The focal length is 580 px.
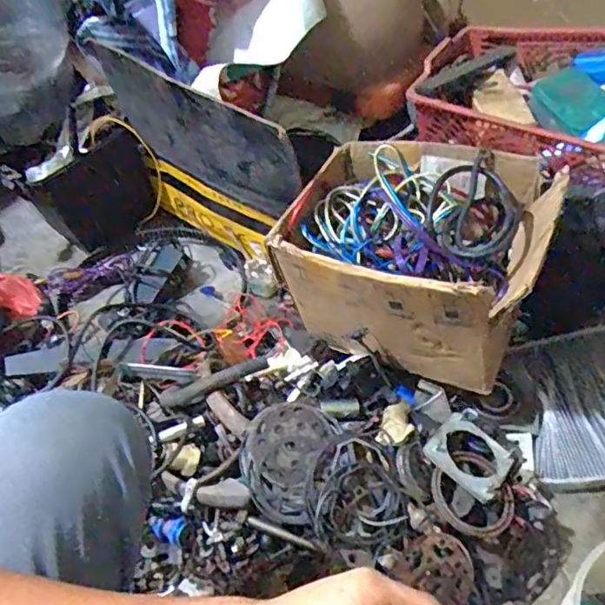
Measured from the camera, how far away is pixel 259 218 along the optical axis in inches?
36.61

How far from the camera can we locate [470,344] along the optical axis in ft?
2.220

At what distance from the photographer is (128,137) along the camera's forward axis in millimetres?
1013

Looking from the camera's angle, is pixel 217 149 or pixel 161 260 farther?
pixel 161 260

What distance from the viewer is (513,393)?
0.806 meters

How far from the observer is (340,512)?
64.4 centimetres

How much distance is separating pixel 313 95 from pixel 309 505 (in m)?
0.626

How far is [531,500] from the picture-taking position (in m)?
0.674

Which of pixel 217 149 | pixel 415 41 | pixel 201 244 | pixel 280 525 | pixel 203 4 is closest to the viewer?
pixel 280 525

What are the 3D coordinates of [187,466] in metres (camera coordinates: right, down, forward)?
(-0.137, 0.195, 0.687)

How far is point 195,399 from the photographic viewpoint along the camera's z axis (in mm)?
727

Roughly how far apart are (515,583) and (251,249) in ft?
2.073

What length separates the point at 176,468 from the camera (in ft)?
2.239

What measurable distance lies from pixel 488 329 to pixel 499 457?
16.0cm

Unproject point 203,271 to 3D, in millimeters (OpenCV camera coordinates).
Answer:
(-175, -55, 1021)

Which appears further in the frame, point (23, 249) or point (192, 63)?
point (23, 249)

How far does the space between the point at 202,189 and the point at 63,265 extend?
0.290m

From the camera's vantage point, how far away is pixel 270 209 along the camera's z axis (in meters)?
0.897

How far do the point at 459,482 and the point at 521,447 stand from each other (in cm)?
16.4

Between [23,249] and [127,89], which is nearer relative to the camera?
[127,89]

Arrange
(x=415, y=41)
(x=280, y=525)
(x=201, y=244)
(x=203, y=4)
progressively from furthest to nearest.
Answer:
1. (x=201, y=244)
2. (x=415, y=41)
3. (x=203, y=4)
4. (x=280, y=525)

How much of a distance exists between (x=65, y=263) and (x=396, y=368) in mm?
625

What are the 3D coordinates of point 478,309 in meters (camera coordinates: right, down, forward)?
(0.185, 0.008, 0.607)
